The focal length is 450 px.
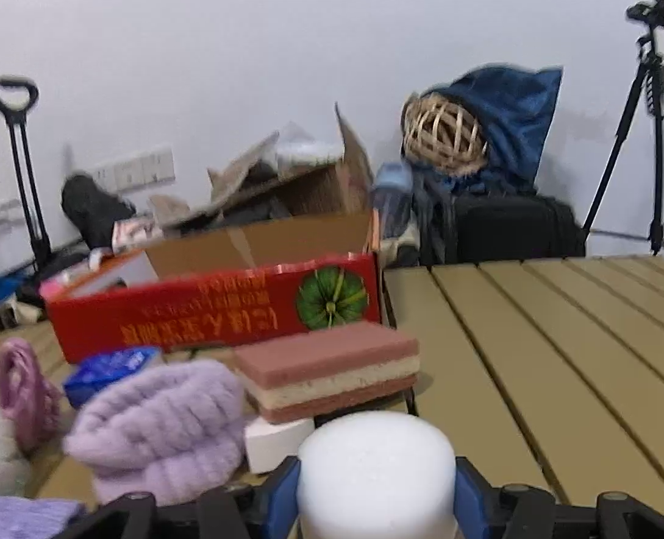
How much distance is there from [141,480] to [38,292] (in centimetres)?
74.7

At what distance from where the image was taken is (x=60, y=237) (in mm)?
1195

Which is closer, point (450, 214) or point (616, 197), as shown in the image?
point (450, 214)

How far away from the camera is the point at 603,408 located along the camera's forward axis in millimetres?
228

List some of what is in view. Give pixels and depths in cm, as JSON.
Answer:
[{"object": "white foam cylinder", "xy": [375, 468], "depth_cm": 11.2}, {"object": "slatted wooden table", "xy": [620, 383], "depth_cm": 25.0}]

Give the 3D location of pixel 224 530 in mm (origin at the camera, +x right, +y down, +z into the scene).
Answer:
(-21, 47, 72)

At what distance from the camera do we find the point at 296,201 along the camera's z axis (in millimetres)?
762

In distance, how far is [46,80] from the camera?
1.082m

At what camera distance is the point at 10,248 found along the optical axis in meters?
1.197

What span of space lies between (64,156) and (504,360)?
130.2 cm

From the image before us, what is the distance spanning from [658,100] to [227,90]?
102.7 centimetres

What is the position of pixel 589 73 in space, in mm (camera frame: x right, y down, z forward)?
(684, -587, 1037)

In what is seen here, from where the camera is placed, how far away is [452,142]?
93.7 centimetres

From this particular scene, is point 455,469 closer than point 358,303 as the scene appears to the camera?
Yes

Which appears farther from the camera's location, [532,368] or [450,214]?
[450,214]

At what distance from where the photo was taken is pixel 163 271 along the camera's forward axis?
628mm

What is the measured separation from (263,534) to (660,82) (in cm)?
109.1

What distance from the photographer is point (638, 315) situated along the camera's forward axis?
35.1 centimetres
